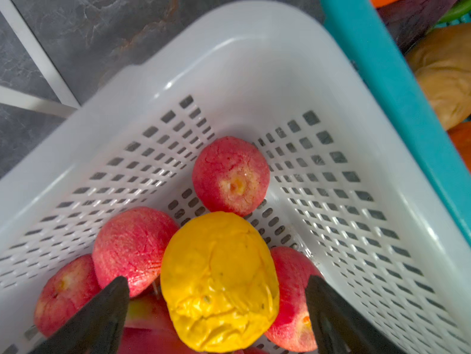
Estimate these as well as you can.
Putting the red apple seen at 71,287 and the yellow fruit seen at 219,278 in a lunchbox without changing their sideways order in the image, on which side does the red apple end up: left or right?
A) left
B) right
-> A)
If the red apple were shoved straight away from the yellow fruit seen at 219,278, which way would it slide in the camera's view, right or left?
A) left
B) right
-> A)
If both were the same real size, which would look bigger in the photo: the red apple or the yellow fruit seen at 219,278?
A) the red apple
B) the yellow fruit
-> B)
